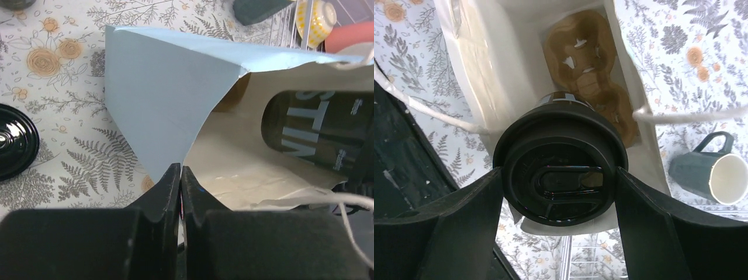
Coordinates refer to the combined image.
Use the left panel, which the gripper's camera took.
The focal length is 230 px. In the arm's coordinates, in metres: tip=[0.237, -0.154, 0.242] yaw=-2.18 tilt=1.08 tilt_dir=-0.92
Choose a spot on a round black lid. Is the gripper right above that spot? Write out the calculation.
Round black lid: pixel (14, 143)
Going straight down, the gripper lands at: (107, 169)
Error right in the picture ~ -0.115 m
Error up in the picture ~ 0.030 m
Picture right, in the arm's axes = (cos(yaw), sin(yaw)) = (cos(-2.18), sin(-2.18)) = (-0.572, -0.820)
Picture up, in the arm's axes = (-sin(yaw), cos(yaw)) = (0.820, -0.572)
Move = error right * picture right + error up * picture up = -0.115 * (-0.572, -0.820) + 0.030 * (0.820, -0.572) = (0.090, 0.077) m
Target = tip + move = (0.237, -0.154) + (0.090, 0.077) = (0.327, -0.077) m
Distance to move = sqrt(0.090**2 + 0.077**2) = 0.118 m
Lined up (within 0.02 m)? 0.118 >= 0.02, so no
